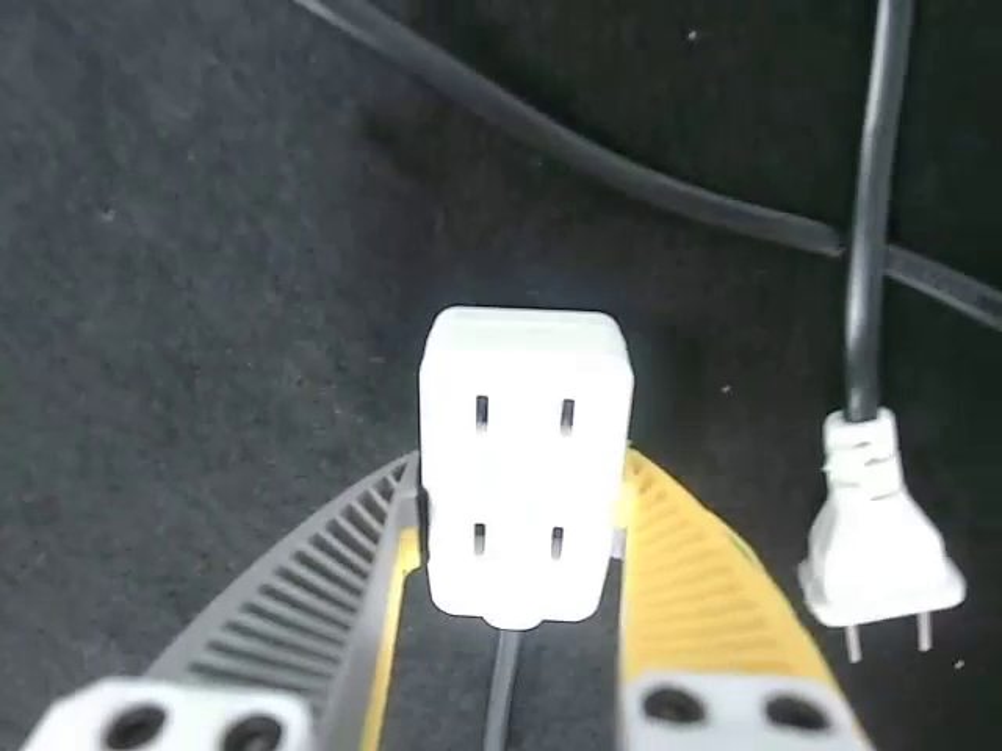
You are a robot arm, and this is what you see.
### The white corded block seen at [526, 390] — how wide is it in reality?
approximately 28 mm

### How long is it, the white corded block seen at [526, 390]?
approximately 51 mm

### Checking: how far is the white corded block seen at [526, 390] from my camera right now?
approximately 96 mm

